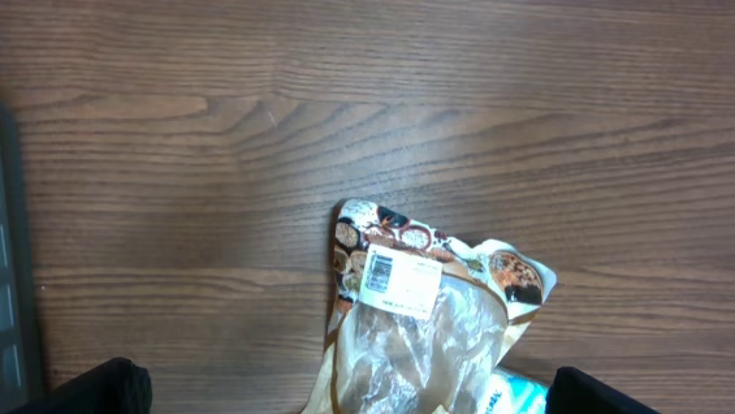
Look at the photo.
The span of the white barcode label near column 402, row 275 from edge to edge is 5cm.
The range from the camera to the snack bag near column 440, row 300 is 27cm.
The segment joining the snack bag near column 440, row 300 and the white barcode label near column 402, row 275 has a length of 3cm.
